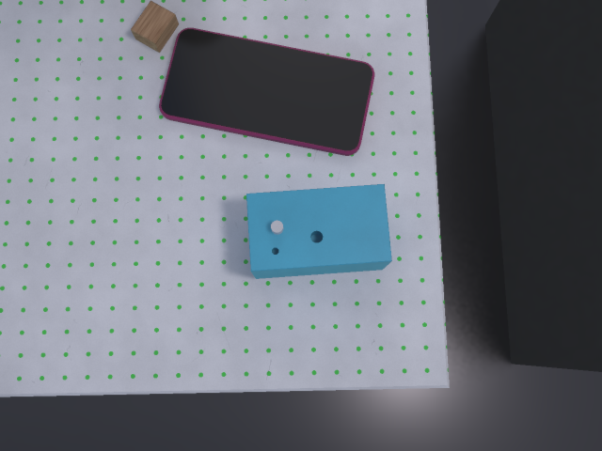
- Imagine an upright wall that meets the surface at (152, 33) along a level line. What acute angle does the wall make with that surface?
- 89°
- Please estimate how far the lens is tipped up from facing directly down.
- 10°
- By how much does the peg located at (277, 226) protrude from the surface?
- 0.8 centimetres
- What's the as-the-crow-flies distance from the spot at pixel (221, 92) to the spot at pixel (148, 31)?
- 7.4 centimetres
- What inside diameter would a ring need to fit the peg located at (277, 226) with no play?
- 0.8 centimetres
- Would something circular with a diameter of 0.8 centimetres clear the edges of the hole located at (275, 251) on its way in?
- no
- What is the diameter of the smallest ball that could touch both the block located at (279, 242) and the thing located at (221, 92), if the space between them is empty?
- 3.6 centimetres
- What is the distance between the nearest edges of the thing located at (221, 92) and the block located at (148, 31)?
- 0.6 centimetres
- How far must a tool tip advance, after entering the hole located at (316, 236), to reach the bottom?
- 1.3 centimetres
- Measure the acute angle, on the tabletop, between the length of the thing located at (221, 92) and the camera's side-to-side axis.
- 12°
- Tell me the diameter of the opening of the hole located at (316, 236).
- 0.8 centimetres
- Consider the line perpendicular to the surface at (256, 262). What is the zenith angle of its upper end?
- 1°
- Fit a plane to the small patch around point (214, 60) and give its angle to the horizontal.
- 0°
